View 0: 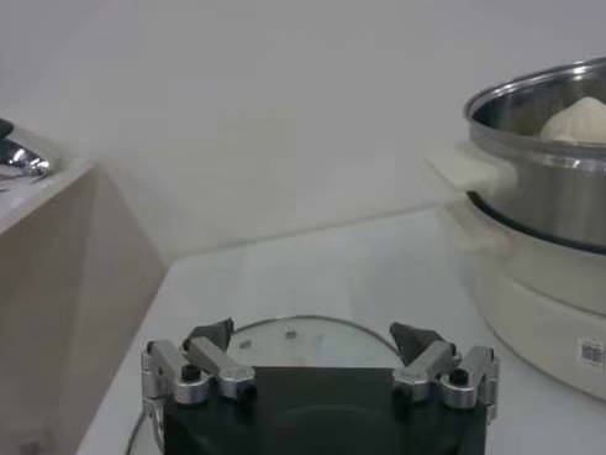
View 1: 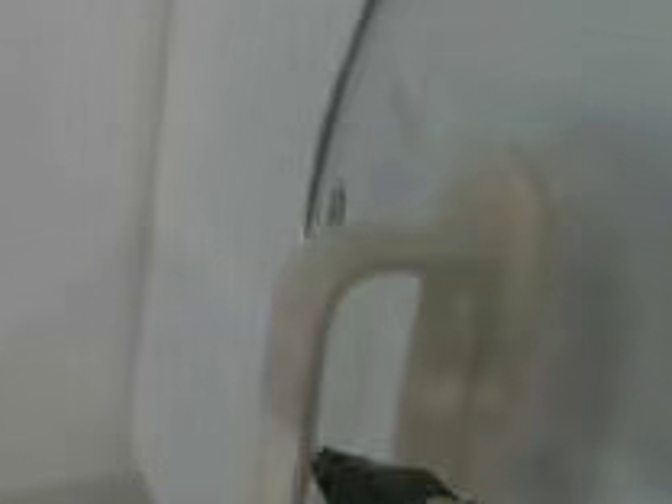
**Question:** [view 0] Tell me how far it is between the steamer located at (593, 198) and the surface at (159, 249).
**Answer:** Close to 25.2 inches.

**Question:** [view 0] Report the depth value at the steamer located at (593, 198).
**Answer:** It's about 10.1 inches away.

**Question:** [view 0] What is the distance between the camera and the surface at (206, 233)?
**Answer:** I'd say 27.8 inches.

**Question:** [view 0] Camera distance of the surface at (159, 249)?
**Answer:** Its depth is about 28.4 inches.

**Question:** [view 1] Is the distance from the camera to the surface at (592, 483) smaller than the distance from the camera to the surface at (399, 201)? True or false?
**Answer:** True

